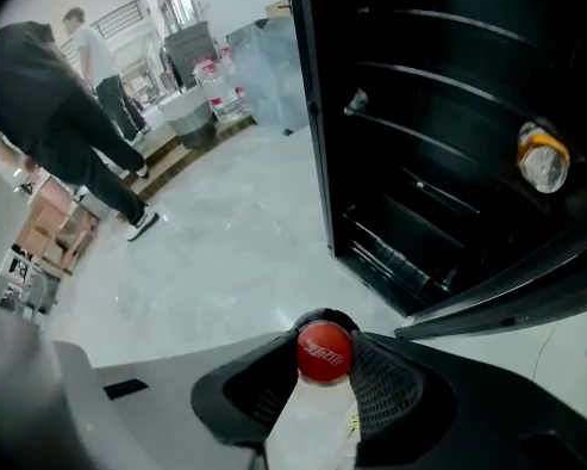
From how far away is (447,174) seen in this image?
400 millimetres

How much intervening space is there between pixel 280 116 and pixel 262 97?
0.23m

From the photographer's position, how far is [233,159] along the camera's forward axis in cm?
133.5

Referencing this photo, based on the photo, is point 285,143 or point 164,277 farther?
point 285,143

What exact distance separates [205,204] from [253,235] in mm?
479

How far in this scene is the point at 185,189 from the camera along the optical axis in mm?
1293

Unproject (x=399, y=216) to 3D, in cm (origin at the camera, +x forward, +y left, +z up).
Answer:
(46.2, -30.1, 5.7)

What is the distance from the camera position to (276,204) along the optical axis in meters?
0.93

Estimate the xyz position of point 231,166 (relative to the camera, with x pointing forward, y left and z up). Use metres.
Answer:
(1.280, 0.455, 0.494)

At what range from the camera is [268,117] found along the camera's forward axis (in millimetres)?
1374

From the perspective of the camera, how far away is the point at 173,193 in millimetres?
1312

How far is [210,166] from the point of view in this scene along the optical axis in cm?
137.9

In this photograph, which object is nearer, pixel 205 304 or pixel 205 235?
pixel 205 304

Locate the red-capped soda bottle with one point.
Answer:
[323, 354]

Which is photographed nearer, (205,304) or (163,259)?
(205,304)

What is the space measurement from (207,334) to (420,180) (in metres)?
0.95

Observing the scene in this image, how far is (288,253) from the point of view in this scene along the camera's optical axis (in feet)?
2.45

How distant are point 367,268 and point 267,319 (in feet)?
1.30
